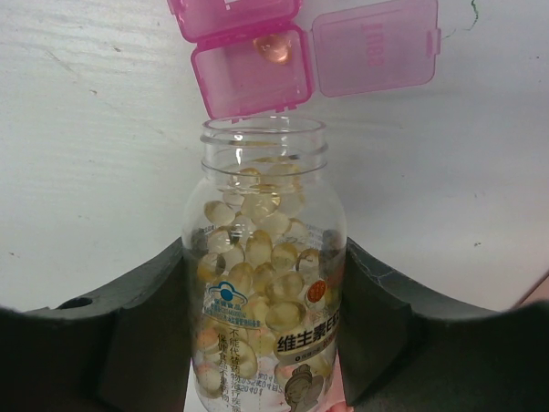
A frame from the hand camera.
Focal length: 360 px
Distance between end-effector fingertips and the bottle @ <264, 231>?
5.3 cm
